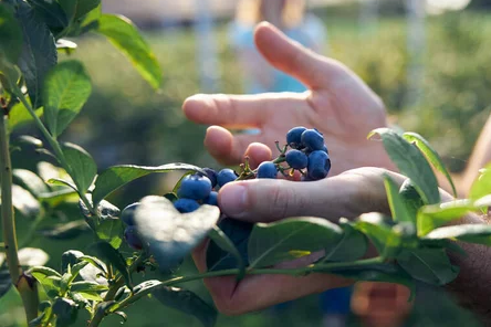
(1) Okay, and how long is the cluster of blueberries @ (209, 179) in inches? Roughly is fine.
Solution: 4in
